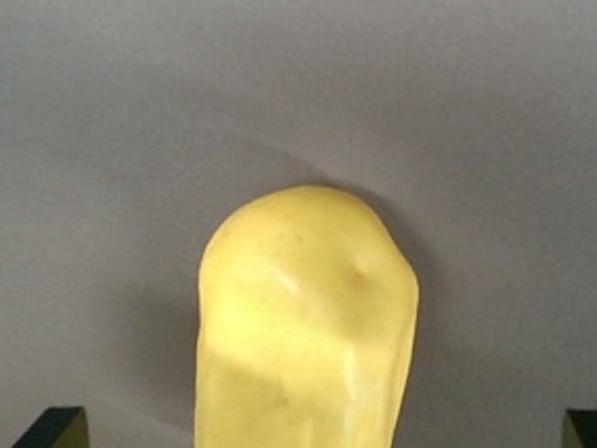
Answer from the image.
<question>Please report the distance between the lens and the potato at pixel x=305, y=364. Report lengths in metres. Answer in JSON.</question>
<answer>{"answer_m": 0.165}</answer>
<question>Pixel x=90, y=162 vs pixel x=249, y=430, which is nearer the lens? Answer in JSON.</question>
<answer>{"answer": "pixel x=249, y=430"}</answer>
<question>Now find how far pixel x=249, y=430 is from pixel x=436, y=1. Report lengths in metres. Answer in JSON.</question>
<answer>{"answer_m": 0.110}</answer>
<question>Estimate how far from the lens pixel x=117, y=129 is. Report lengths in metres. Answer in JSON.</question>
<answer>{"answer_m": 0.214}</answer>
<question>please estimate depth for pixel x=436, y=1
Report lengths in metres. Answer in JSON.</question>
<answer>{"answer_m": 0.196}</answer>
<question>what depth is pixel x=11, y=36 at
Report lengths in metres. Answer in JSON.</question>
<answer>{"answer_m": 0.209}</answer>
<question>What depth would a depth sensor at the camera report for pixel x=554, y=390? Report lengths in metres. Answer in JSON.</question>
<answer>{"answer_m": 0.225}</answer>
